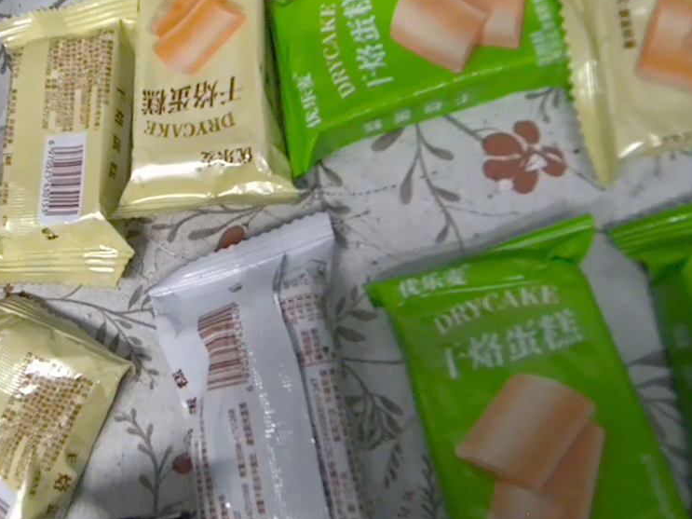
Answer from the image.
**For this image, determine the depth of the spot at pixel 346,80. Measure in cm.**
17.4 cm

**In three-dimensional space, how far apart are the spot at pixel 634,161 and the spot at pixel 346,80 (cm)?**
7.4 cm

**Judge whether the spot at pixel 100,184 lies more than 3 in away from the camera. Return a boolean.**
true

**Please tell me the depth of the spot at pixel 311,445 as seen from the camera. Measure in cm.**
15.3 cm

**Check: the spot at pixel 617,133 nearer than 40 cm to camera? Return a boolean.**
true

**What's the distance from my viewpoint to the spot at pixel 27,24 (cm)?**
19.4 cm

